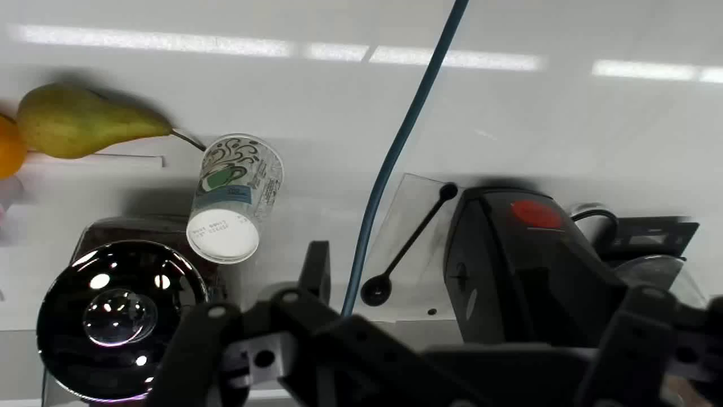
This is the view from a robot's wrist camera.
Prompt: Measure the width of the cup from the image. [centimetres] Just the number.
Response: 6.8

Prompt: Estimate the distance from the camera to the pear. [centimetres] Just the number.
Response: 35.2

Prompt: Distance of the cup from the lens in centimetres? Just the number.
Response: 36.8

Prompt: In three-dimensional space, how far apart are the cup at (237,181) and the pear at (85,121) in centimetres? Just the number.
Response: 13.5

